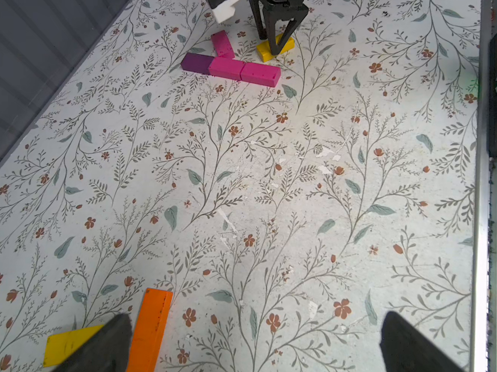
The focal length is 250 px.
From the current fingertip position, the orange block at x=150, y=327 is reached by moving 113 mm left, 170 mm down and 117 mm forward.
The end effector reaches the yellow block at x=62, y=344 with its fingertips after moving 215 mm left, 193 mm down and 114 mm forward.
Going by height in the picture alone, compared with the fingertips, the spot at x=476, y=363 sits lower.
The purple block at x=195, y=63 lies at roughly 444 mm from the camera.
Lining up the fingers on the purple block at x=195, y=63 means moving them 102 mm left and 60 mm up.
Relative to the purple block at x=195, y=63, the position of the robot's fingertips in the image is lower.
